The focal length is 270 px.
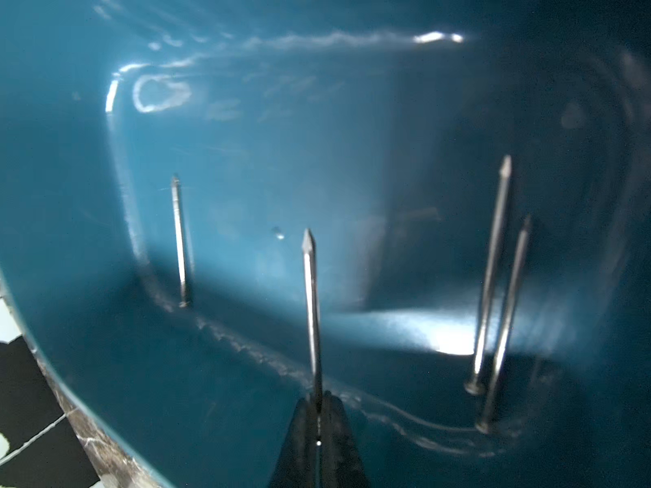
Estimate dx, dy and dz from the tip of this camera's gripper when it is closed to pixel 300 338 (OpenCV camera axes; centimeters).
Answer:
(-1.0, -0.8, 4.2)

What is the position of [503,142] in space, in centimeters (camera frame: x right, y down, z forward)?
(4.9, -2.6, 7.8)

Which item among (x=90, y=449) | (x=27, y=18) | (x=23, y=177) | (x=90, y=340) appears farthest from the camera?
(x=90, y=449)

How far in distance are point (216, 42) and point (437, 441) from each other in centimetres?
17.3

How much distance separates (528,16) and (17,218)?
207 mm

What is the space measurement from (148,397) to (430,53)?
0.579 feet

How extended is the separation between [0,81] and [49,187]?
0.043 metres

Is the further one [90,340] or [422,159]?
[90,340]

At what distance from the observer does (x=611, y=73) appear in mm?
65

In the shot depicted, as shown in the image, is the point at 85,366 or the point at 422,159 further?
the point at 85,366

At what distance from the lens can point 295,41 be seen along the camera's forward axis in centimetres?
9.4

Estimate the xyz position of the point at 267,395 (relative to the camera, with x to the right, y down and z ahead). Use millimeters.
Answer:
(-29, 71, 134)

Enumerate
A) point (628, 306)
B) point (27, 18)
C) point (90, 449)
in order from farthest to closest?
1. point (90, 449)
2. point (27, 18)
3. point (628, 306)

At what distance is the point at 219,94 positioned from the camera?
4.47 inches

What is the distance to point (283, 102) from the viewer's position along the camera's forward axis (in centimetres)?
10.3

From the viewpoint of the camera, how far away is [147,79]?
0.129 meters

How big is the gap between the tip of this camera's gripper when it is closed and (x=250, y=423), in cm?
4.9

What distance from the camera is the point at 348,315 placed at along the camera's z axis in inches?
4.66

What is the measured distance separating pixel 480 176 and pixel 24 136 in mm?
188

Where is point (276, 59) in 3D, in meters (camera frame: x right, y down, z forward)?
(-0.018, -0.062, 0.099)

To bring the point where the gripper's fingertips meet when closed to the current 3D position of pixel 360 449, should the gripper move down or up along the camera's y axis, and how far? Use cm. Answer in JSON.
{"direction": "down", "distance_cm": 2.8}

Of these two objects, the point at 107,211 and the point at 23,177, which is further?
the point at 107,211

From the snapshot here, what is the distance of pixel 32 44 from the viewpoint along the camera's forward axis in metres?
0.108

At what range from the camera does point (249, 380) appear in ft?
0.462

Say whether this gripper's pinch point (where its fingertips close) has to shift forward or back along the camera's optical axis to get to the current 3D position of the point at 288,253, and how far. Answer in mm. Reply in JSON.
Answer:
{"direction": "forward", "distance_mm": 29}

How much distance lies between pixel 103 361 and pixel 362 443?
0.461 ft

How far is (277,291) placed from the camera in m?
0.134
